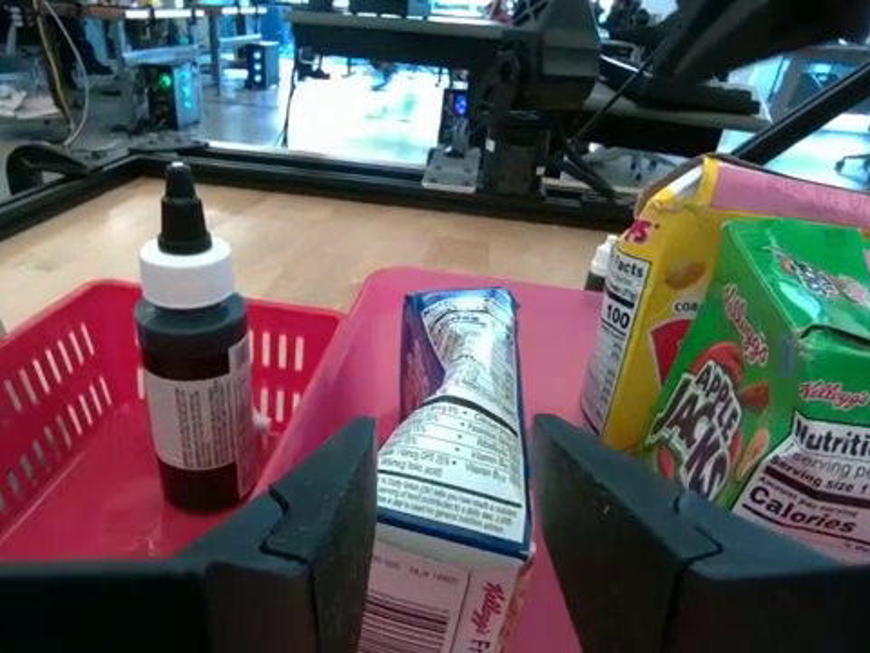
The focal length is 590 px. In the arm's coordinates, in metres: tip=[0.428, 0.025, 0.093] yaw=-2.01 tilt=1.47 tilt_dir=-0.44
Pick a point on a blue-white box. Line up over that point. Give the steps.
Blue-white box: pixel (450, 445)
Spot straight below the gripper: (435, 537)
Error right in the image ~ 0.004 m
Error up in the image ~ 0.020 m
Image right, in the arm's axes = (cos(yaw), sin(yaw)) = (cos(-2.01), sin(-2.01)) = (-0.425, -0.905)
Image up, in the arm's axes = (-sin(yaw), cos(yaw)) = (0.905, -0.425)
Move = error right * image right + error up * image up = 0.004 * (-0.425, -0.905) + 0.020 * (0.905, -0.425) = (0.016, -0.012) m
Goal = tip + move = (0.428, 0.025) + (0.016, -0.012) = (0.444, 0.013) m
Length of the move = sqrt(0.016**2 + (-0.012)**2) = 0.02000 m
Lined up before moving (within 0.02 m)? 0.02000 >= 0.02, so no
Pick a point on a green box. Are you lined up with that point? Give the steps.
Green box: pixel (838, 436)
Spot straight below the gripper: (435, 537)
Error right in the image ~ 0.069 m
Error up in the image ~ -0.004 m
Image right, in the arm's axes = (cos(yaw), sin(yaw)) = (cos(-2.01), sin(-2.01)) = (-0.425, -0.905)
Image up, in the arm's axes = (-sin(yaw), cos(yaw)) = (0.905, -0.425)
Move = error right * image right + error up * image up = 0.069 * (-0.425, -0.905) + (-0.004) * (0.905, -0.425) = (-0.033, -0.061) m
Goal = tip + move = (0.428, 0.025) + (-0.033, -0.061) = (0.395, -0.036) m
Length of the move = sqrt((-0.033)**2 + (-0.061)**2) = 0.069 m
Lined up (within 0.02 m)? 0.069 >= 0.02, so no
